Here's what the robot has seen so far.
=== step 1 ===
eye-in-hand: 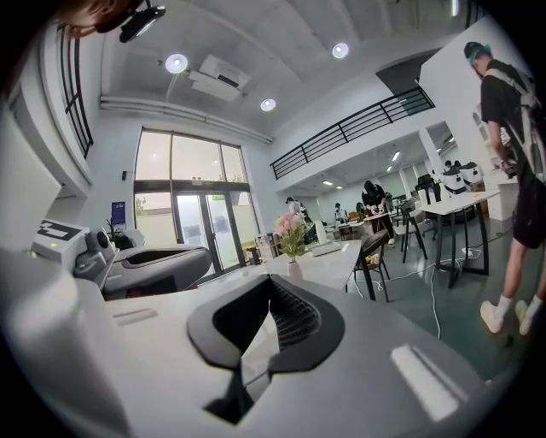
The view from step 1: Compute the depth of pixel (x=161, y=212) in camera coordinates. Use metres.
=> 2.51
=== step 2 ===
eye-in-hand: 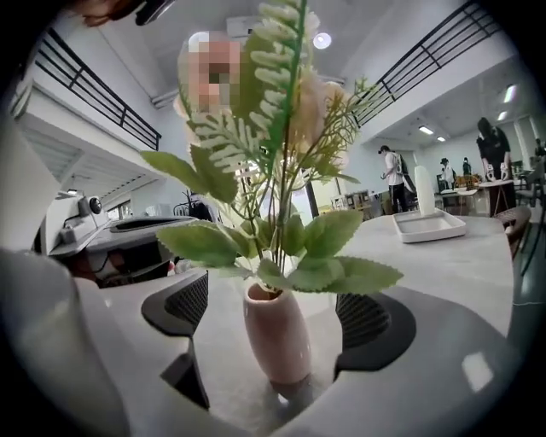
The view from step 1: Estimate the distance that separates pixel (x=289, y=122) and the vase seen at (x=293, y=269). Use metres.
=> 5.56
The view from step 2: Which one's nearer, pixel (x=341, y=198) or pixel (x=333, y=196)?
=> pixel (x=341, y=198)
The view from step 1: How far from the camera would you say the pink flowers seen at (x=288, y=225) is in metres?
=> 0.45
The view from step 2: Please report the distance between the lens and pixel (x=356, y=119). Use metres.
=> 3.07
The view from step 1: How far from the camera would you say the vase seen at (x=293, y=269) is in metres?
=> 0.45
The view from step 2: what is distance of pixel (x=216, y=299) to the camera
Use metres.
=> 0.28
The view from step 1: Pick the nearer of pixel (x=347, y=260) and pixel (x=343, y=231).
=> pixel (x=347, y=260)
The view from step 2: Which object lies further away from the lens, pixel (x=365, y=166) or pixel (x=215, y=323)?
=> pixel (x=365, y=166)
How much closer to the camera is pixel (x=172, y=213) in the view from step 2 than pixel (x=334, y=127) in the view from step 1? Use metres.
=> 0.86
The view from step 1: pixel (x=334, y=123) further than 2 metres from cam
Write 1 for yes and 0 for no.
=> 1
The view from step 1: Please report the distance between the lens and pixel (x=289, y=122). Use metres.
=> 4.43
